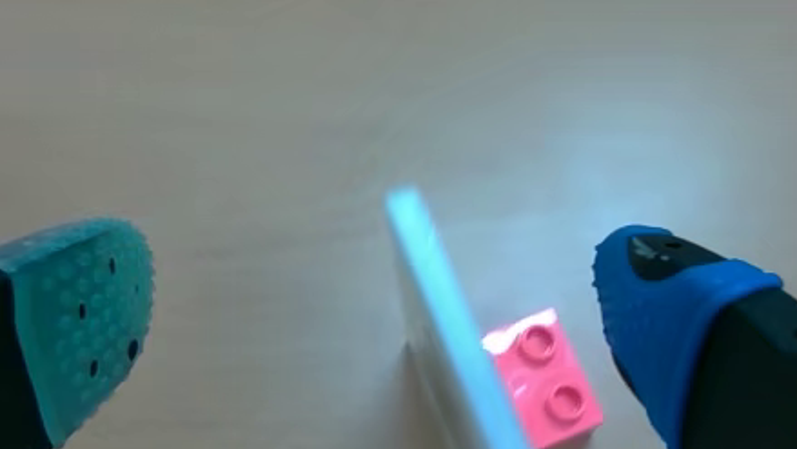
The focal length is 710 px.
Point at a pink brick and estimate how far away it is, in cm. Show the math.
Pixel: (551, 384)
Edges: (517, 323), (571, 438)
Span in pixels = √((571 - 517)² + (438 - 323)²) = 127 px
Physical span ≈ 3.5 cm
Depth = focal length × physical span / span in pixels = 710 × 3.5 / 127 = 19.6 cm
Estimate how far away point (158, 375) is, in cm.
21.0
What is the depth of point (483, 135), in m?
0.246
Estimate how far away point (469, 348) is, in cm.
11.2
